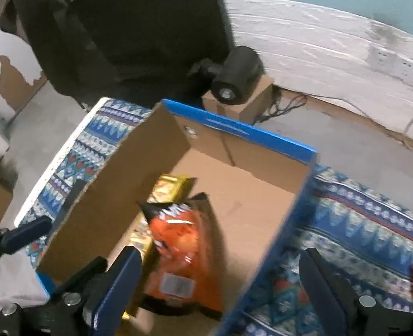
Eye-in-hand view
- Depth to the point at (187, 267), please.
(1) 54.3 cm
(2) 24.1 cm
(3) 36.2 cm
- 2
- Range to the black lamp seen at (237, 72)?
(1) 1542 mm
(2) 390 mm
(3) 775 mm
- 3
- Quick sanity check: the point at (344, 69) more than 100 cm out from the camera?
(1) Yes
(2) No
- 2
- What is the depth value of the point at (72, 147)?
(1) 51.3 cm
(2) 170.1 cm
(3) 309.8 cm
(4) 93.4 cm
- 1
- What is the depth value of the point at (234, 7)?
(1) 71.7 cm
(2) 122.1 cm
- 1
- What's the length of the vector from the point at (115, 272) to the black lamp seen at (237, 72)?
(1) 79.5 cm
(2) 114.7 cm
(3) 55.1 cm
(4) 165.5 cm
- 1
